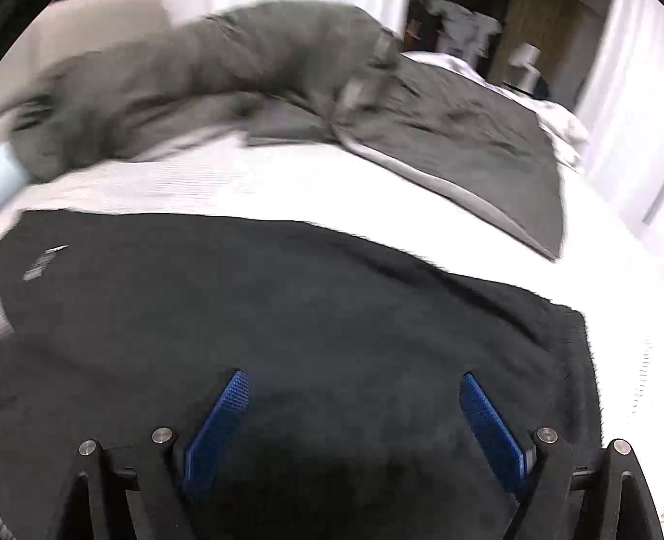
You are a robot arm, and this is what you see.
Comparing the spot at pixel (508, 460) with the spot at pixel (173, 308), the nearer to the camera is the spot at pixel (508, 460).
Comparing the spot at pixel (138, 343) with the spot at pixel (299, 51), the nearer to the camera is the spot at pixel (138, 343).
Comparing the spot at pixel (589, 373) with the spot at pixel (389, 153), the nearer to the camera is the spot at pixel (589, 373).
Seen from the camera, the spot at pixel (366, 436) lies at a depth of 16 cm.
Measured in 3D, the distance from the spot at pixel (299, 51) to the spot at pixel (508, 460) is 71 cm.
